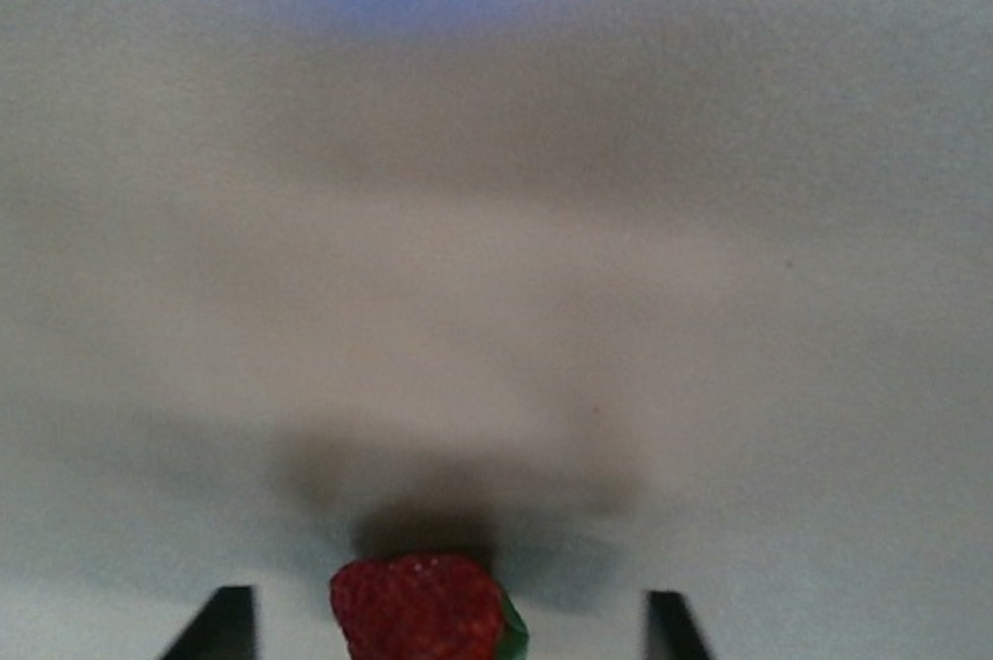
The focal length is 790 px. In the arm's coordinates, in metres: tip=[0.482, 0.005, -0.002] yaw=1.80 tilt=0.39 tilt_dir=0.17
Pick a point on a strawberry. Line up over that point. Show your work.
Strawberry: at (436, 636)
Where the gripper would land: (456, 616)
Offset right in the image ≈ -0.001 m
Offset up in the image ≈ 0.017 m, ignoring height (the point only appears below the landing spot because of the viewpoint)
Image right, in the arm's axes = (cos(yaw), sin(yaw)) = (cos(1.80), sin(1.80)) = (-0.227, 0.974)
Image up, in the arm's axes = (-sin(yaw), cos(yaw)) = (-0.974, -0.227)
Move = offset right × image right + offset up × image up = -0.001 × (-0.227, 0.974) + 0.017 × (-0.974, -0.227) = (-0.016, -0.005) m
Target = tip + move = (0.482, 0.005) + (-0.016, -0.005) = (0.466, 0.000) m
Length of the move = √((-0.016)² + (-0.005)²) = 0.017 m
Lined up to begin with (within 0.02 m)? 0.017 < 0.02, so yes
